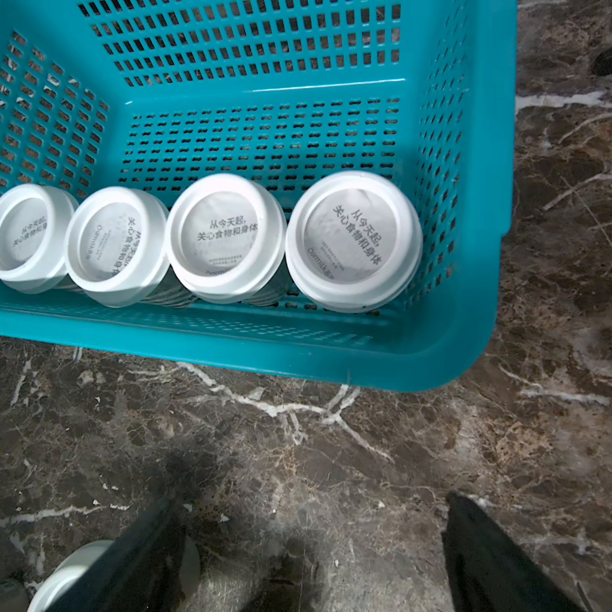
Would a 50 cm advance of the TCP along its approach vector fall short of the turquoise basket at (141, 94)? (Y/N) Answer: N
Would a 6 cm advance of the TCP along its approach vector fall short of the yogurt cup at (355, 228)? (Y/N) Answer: Y
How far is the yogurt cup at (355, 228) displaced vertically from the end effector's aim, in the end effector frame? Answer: 4.3 cm up
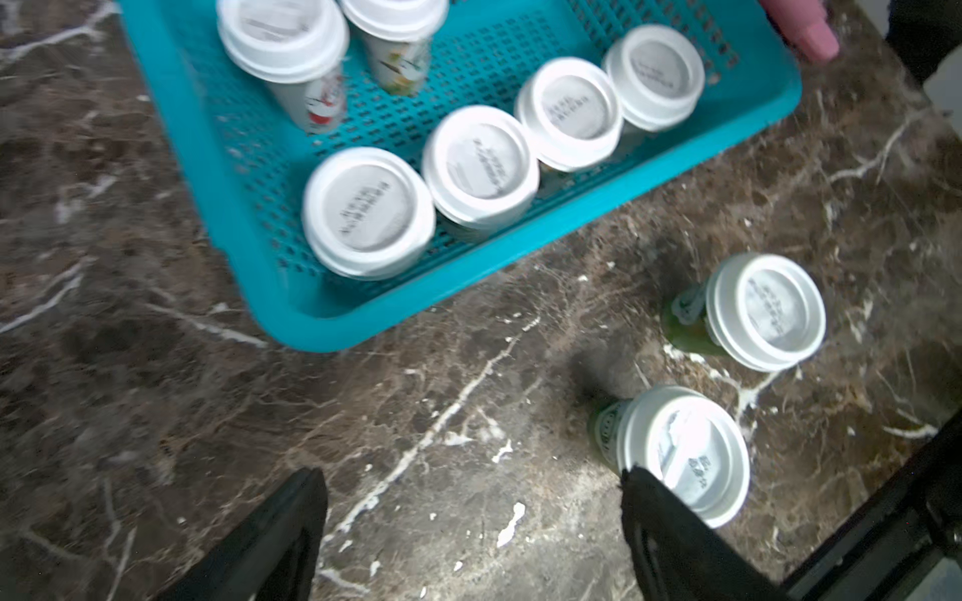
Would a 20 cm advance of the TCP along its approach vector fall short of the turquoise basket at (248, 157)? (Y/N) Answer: N
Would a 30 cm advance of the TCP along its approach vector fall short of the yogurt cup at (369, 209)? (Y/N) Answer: N
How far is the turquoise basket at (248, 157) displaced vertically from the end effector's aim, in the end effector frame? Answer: 6.5 cm up
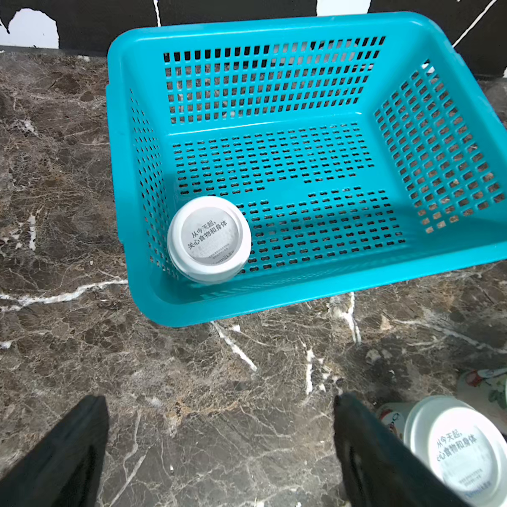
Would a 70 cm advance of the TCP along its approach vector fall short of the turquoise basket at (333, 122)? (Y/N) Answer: N
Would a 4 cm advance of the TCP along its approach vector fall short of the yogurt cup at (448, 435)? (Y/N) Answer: Y
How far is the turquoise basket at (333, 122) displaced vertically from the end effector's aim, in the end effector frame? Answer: 5.4 cm up
